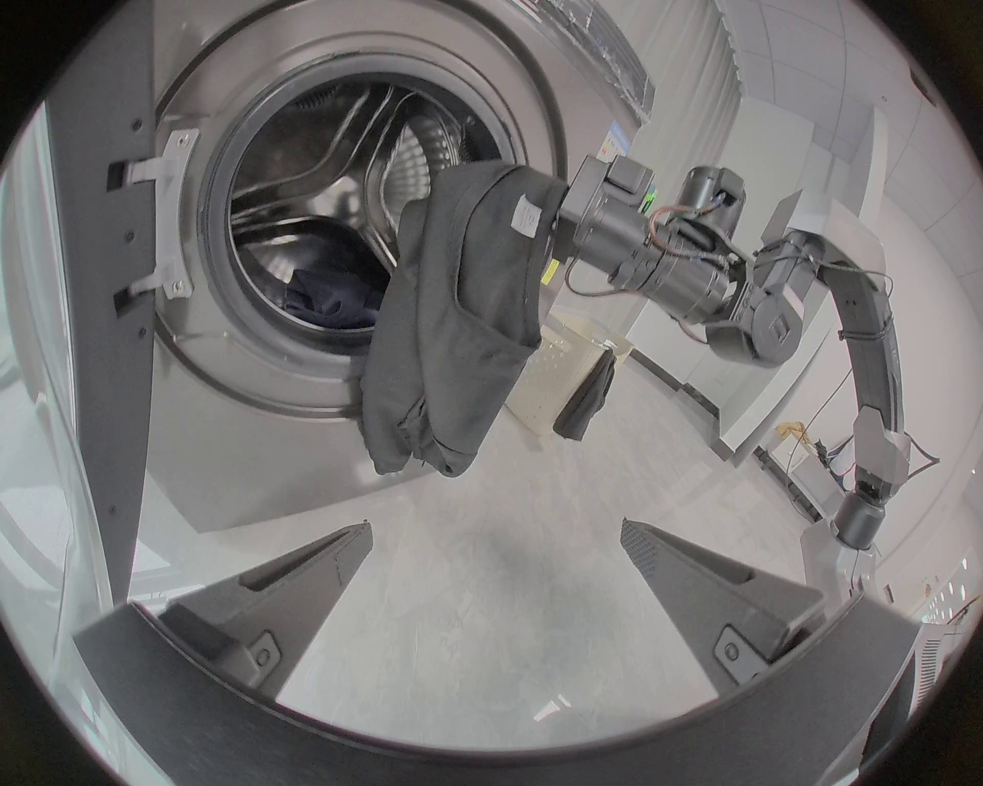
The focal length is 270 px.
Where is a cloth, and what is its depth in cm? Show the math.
Position in the image: (571, 424)
Edges: (563, 437), (615, 357)
Apparent span = sqrt((615 - 563)^2 + (437 - 357)^2) = 95 px
Actual span ≈ 26.4 cm
Distance from the camera = focal length * actual span / apparent span = 270 * 26.4 / 95 = 75.0 cm
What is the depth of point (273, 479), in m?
0.30
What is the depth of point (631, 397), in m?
1.47
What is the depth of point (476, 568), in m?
0.45
